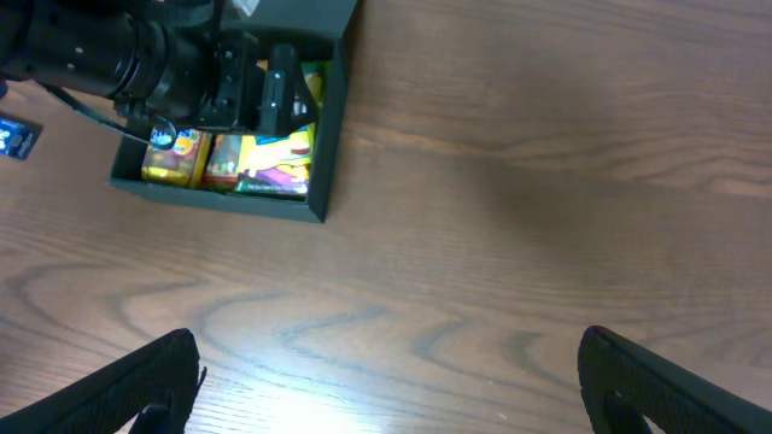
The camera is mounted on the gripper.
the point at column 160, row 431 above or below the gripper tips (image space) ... Below
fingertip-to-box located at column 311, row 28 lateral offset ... Left: 8 cm
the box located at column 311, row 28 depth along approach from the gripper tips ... 37 cm
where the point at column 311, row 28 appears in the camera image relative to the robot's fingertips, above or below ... Above
